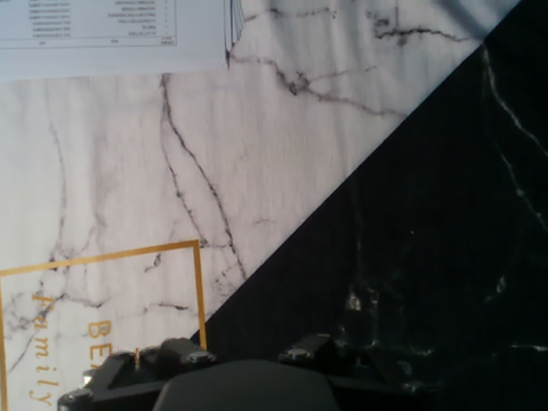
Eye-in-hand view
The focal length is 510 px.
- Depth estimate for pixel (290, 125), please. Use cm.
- The camera is 42.7 cm from pixel (290, 125).
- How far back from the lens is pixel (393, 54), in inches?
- It's 16.8 in away.
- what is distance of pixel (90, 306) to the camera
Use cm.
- That's 42.4 cm.
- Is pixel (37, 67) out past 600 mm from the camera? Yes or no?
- no
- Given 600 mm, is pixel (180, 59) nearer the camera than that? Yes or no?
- yes
